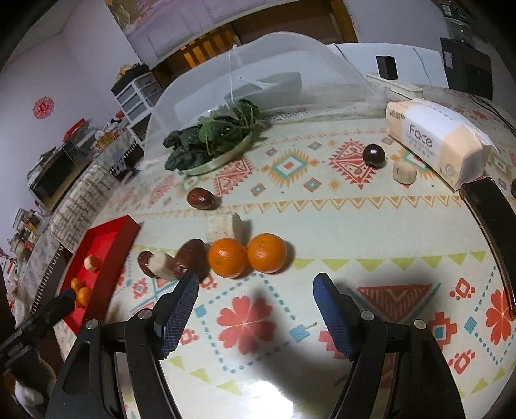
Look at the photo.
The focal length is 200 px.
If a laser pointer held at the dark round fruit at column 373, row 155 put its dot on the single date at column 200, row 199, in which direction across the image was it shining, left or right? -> left
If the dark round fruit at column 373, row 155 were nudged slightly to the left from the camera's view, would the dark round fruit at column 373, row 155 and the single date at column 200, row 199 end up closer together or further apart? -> closer together
